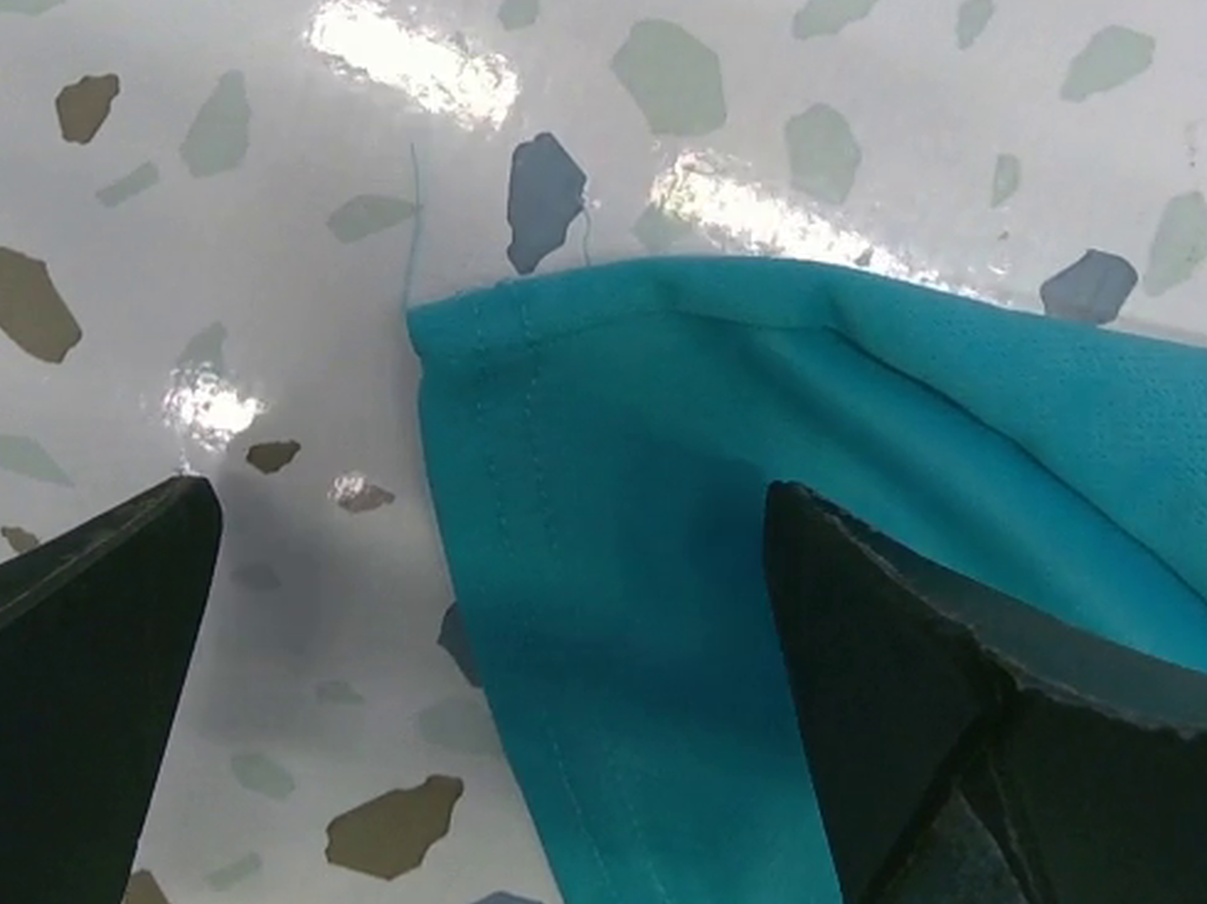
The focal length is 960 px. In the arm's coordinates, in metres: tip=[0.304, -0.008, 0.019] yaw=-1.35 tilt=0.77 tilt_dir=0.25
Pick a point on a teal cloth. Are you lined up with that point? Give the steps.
Teal cloth: at (614, 412)
Going straight down, the gripper lands at: (490, 497)
Gap right in the picture ≈ 0.020 m
Gap up in the picture ≈ 0.014 m
Picture right, in the arm's axes = (cos(yaw), sin(yaw)) = (cos(-1.35), sin(-1.35)) = (0.219, -0.976)
Picture up, in the arm's axes = (-sin(yaw), cos(yaw)) = (0.976, 0.219)
Move = gap right · picture right + gap up · picture up = 0.020 · (0.219, -0.976) + 0.014 · (0.976, 0.219) = (0.018, -0.016) m
Target = tip + move = (0.304, -0.008) + (0.018, -0.016) = (0.322, -0.024) m
Distance to move = √(0.018² + (-0.016)²) = 0.024 m
Lined up (within 0.02 m)? 0.024 ≥ 0.02, so no
